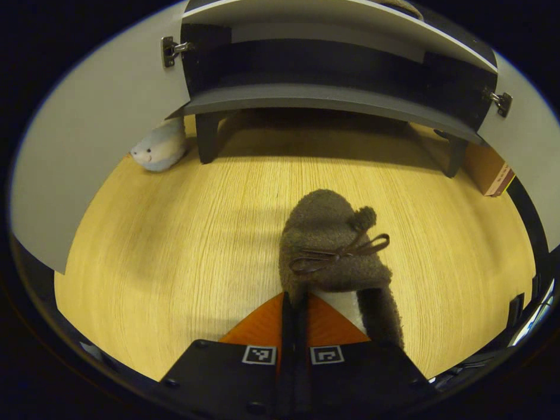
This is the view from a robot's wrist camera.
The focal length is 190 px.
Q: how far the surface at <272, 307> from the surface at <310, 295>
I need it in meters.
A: 0.030 metres.
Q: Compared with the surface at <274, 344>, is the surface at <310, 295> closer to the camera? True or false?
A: False.
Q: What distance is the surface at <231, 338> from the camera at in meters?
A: 0.077 metres.
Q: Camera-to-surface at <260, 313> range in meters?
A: 0.106 metres.
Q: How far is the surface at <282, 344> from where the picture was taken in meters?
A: 0.072 metres.
